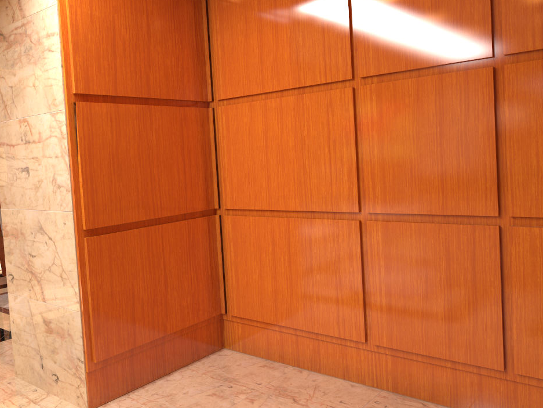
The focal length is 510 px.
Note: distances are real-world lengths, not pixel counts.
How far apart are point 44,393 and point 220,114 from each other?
221 centimetres

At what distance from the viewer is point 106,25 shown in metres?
3.12

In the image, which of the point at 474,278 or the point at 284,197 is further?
the point at 284,197

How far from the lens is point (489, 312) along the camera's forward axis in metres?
2.68

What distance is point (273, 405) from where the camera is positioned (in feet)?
10.1

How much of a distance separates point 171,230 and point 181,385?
1.01 metres

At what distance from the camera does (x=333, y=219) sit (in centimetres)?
324

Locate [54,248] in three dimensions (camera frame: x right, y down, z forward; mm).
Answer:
(-1340, 271, 3199)

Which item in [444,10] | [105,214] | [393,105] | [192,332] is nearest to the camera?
[444,10]

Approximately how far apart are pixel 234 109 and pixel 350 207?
114 centimetres

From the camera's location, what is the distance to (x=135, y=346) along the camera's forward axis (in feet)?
10.9

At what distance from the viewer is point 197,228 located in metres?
3.74

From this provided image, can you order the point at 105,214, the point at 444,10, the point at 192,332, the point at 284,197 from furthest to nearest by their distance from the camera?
the point at 192,332, the point at 284,197, the point at 105,214, the point at 444,10

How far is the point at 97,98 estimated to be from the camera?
3.11 meters

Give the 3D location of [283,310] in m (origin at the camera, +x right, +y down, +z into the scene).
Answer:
(0.08, 0.73, 3.56)

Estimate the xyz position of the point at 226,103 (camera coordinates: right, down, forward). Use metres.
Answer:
(-0.32, -0.73, 3.71)

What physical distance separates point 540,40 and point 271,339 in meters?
2.51

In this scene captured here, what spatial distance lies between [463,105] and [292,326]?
1812 mm

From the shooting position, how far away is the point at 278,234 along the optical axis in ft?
11.5

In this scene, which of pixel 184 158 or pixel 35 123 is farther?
pixel 184 158

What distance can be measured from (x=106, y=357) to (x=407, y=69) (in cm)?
245

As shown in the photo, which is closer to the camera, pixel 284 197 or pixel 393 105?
pixel 393 105

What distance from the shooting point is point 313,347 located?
11.4ft
